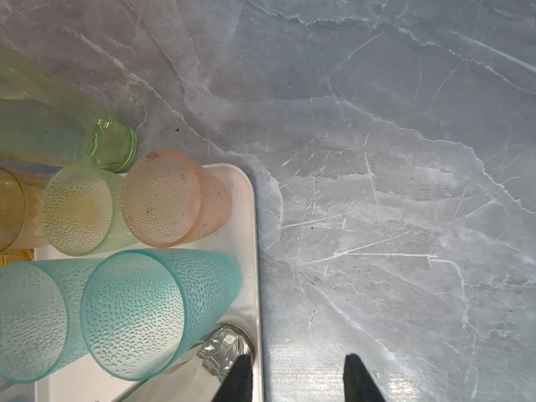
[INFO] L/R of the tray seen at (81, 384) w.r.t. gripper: Left.
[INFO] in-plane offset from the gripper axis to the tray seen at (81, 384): 25.4 cm to the left, 21.1 cm down.
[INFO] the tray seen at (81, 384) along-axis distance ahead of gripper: 13.2 cm.
